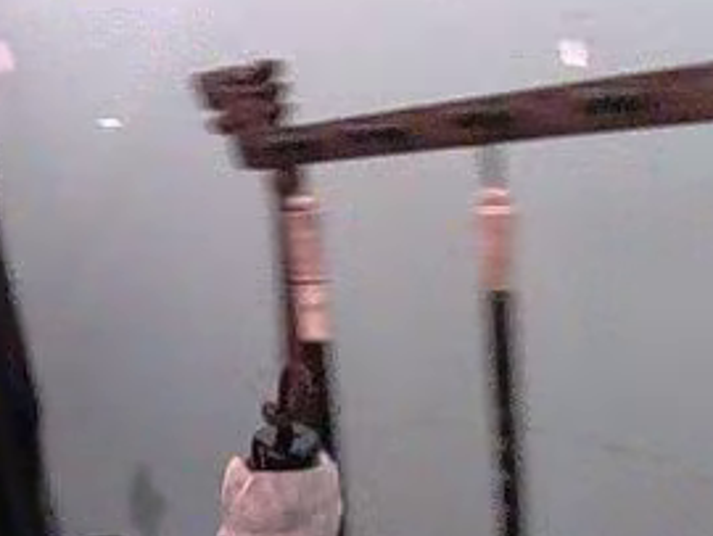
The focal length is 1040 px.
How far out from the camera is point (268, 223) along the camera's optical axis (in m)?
0.679

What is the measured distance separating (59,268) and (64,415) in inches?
5.98

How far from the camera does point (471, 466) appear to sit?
1.907ft

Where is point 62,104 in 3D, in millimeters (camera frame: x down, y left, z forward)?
(-136, 245, 858)

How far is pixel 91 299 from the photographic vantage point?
2.912 ft

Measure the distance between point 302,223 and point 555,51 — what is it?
0.192m

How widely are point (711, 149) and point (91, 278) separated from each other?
0.570m

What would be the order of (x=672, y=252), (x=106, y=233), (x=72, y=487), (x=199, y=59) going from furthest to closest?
(x=72, y=487)
(x=106, y=233)
(x=199, y=59)
(x=672, y=252)

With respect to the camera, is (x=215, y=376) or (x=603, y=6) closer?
(x=603, y=6)

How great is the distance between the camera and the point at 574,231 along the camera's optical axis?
19.93 inches

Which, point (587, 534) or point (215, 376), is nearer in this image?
point (587, 534)

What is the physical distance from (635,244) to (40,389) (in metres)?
0.693

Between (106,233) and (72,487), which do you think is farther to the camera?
(72,487)

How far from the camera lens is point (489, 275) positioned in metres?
0.297

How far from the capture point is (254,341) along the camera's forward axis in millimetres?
713

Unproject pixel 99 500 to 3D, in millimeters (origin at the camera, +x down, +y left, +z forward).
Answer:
(220, 244, 951)

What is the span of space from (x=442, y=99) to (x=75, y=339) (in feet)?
1.640

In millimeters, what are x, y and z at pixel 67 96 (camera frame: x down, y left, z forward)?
(-140, 238, 848)

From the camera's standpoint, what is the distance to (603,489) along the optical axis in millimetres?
515

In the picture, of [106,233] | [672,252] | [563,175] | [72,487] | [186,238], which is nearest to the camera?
[672,252]

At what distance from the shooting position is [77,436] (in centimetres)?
96.0

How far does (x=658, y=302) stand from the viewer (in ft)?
1.568

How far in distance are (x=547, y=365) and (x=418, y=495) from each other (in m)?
0.135
